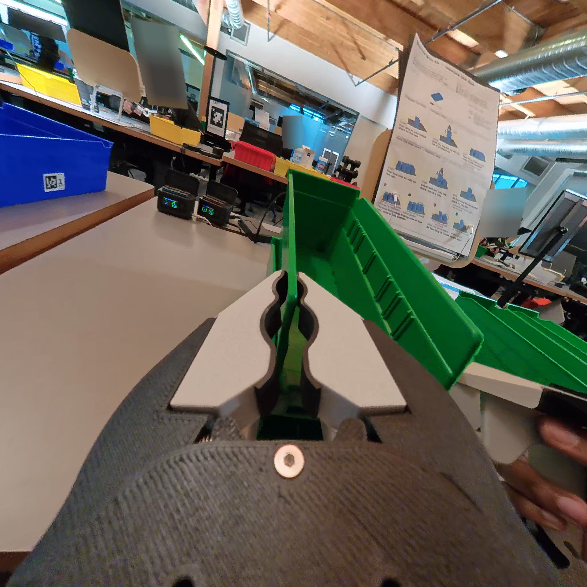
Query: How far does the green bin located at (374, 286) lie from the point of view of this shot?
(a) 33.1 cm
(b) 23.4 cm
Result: (b) 23.4 cm
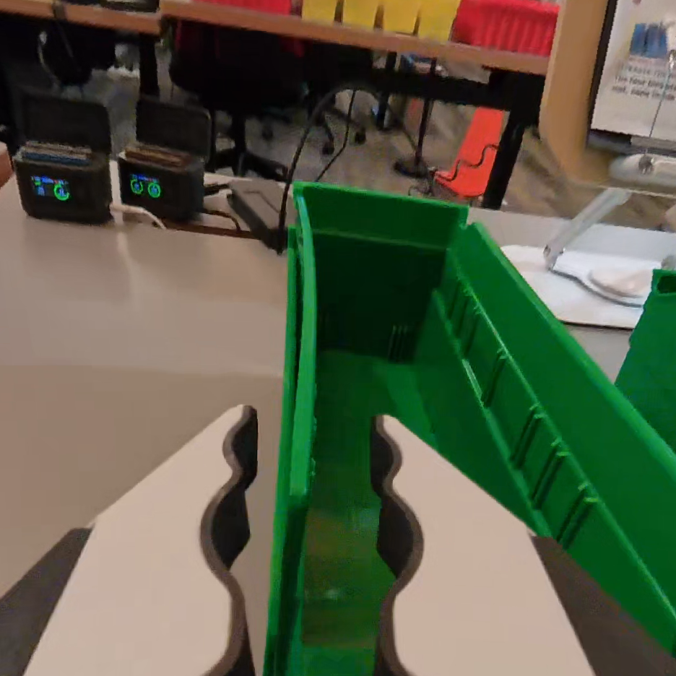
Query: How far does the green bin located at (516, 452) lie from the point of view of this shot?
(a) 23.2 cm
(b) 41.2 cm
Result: (a) 23.2 cm
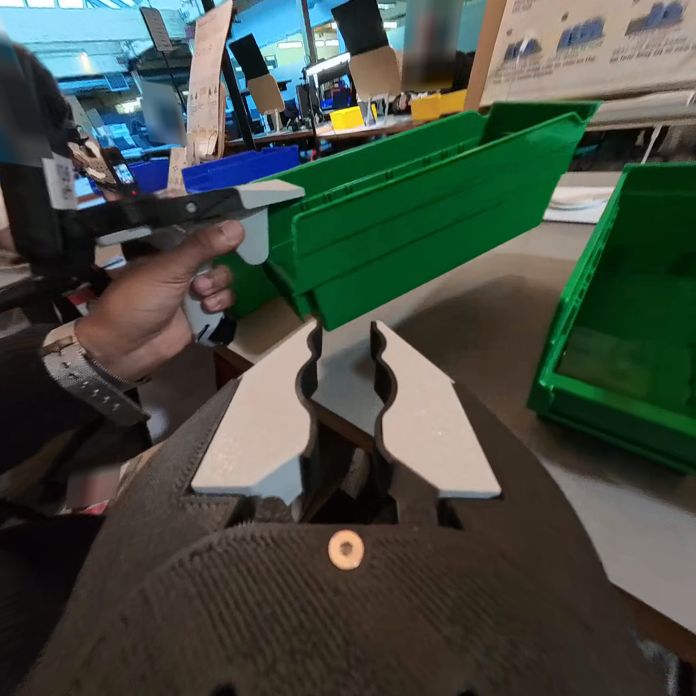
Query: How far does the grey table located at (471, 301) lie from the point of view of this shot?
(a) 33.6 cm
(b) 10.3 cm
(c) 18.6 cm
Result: (a) 33.6 cm
